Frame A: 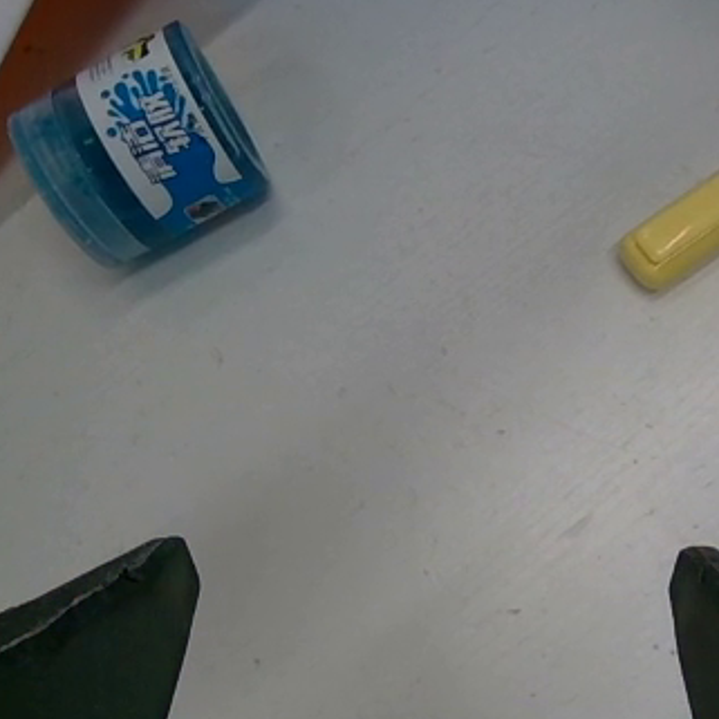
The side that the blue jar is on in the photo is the left.
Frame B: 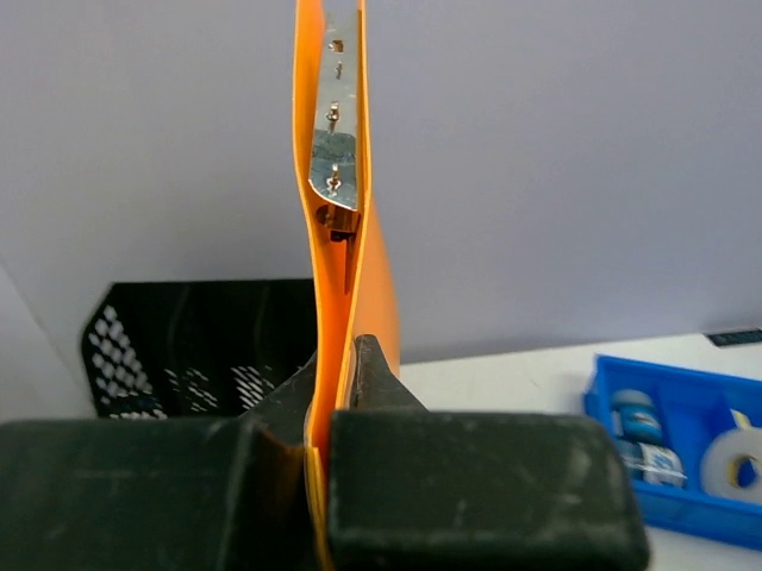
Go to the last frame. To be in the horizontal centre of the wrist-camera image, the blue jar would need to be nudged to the left.
